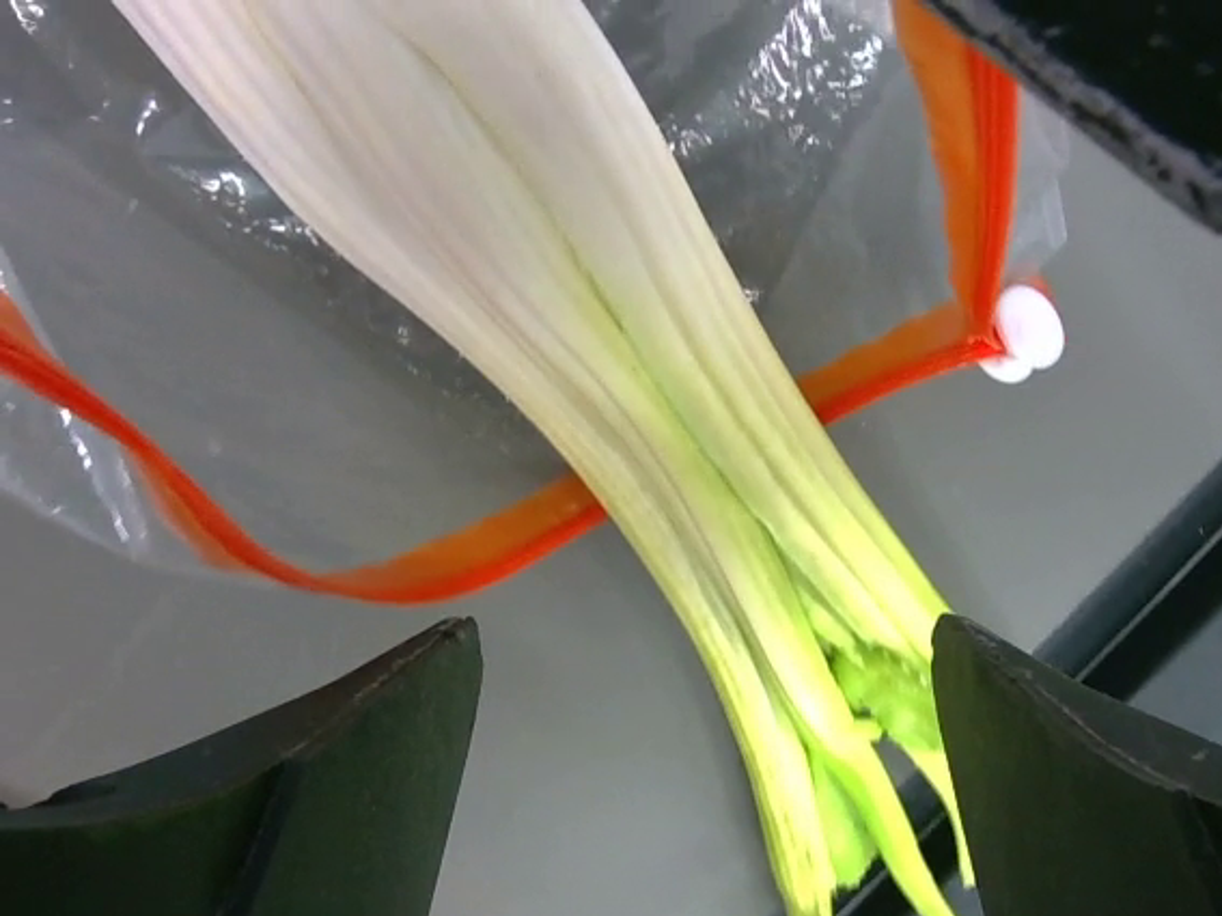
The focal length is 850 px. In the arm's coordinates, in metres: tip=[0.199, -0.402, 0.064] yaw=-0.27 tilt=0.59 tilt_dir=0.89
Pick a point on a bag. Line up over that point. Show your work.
Bag: pixel (246, 414)
Going straight down, the gripper lands at: (662, 548)
Offset right in the image ≈ -0.081 m
Offset up in the image ≈ 0.033 m
Image right, in the arm's axes = (cos(yaw), sin(yaw)) = (cos(-0.27), sin(-0.27)) = (0.964, -0.267)
Image up, in the arm's axes = (-sin(yaw), cos(yaw)) = (0.267, 0.964)
Move = offset right × image right + offset up × image up = -0.081 × (0.964, -0.267) + 0.033 × (0.267, 0.964) = (-0.069, 0.053) m
Target = tip + move = (0.199, -0.402) + (-0.069, 0.053) = (0.130, -0.349) m
Distance to move = √((-0.069)² + 0.053²) = 0.087 m
Lined up before moving (within 0.02 m)? 0.087 ≥ 0.02, so no
